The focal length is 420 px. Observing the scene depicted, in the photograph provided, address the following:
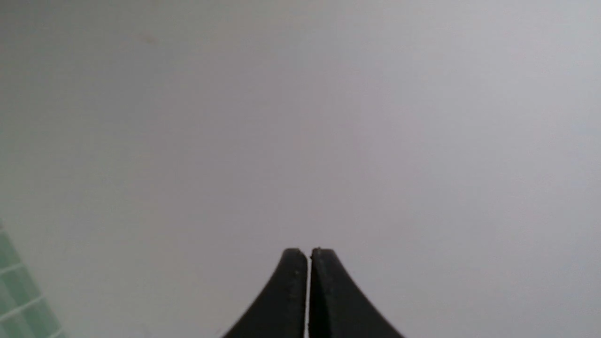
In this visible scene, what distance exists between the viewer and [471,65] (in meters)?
0.549

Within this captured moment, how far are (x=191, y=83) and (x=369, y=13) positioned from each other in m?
0.257

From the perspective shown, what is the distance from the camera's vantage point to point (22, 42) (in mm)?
603

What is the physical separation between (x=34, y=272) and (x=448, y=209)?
530 mm

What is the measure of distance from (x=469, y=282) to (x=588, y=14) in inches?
14.92

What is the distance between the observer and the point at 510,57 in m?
0.547

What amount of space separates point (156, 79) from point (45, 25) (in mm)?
187

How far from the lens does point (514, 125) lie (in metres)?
0.534

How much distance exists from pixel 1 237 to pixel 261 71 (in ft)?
1.310

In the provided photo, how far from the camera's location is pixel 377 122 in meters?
0.547

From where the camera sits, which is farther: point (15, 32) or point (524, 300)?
point (15, 32)

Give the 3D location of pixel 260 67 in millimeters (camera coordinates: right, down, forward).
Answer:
(-57, -144, 571)

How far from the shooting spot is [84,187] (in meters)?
0.560

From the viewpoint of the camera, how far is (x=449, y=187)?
528 millimetres

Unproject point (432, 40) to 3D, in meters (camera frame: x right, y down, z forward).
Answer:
(0.170, -0.176, 0.559)

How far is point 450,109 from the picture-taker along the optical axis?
1.780 feet

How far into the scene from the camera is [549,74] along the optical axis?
0.539 metres

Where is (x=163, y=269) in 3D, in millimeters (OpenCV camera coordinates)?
(-175, 120, 535)

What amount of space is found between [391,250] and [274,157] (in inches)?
7.40
